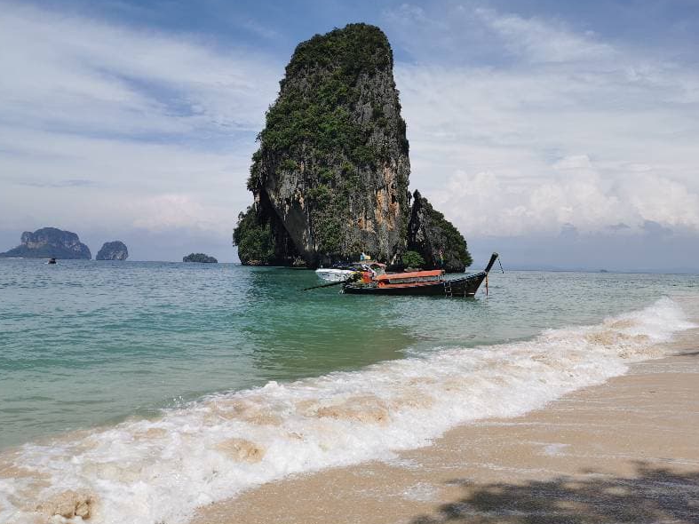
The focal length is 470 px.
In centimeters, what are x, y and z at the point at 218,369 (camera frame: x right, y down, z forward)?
(-242, 198, 860)

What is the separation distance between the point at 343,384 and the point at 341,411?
1.97 meters

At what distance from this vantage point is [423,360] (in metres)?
9.53

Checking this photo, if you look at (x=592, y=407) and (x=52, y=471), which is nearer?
(x=52, y=471)

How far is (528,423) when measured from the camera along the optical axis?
17.6ft

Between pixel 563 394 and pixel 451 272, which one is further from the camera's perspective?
pixel 451 272

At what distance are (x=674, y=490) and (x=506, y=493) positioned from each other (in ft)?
3.91

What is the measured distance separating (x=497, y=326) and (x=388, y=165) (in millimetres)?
46576

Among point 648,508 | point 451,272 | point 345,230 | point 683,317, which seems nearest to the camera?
point 648,508

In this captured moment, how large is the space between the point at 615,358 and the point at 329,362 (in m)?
5.60

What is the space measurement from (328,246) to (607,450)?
173 feet

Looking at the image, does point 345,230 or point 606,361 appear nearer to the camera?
point 606,361

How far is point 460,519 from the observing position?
3090 mm

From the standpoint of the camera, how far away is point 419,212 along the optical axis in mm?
65564

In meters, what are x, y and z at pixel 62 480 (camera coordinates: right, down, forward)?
(-2.23, 1.70, 3.59)

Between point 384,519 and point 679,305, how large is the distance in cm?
2724

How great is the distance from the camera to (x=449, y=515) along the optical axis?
3150 millimetres

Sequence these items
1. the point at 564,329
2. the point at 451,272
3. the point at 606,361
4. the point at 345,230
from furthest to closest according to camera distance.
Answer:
the point at 451,272, the point at 345,230, the point at 564,329, the point at 606,361

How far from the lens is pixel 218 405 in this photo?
19.0 feet

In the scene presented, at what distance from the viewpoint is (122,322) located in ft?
47.3

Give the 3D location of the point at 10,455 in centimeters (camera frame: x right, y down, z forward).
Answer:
(-316, 180, 429)

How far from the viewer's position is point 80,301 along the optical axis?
21.0 m

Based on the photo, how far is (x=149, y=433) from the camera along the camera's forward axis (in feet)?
15.3
